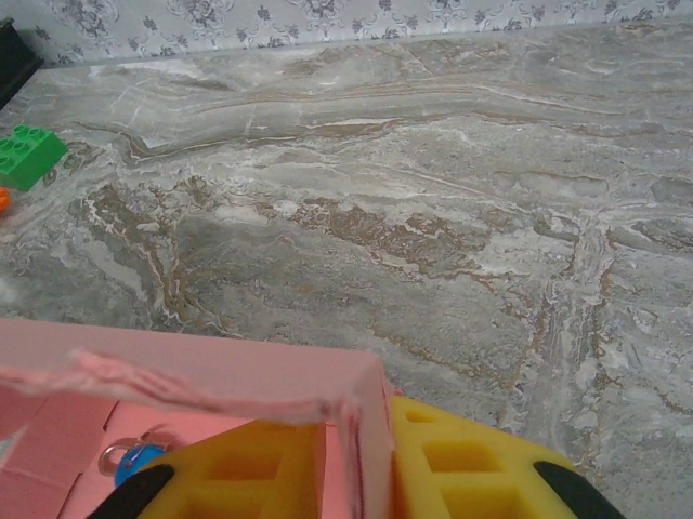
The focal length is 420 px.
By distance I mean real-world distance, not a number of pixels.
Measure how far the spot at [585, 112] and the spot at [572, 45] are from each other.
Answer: around 87 mm
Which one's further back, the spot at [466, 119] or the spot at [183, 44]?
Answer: the spot at [183, 44]
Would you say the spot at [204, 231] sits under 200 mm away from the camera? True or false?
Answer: false
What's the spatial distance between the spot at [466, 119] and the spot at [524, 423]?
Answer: around 214 mm
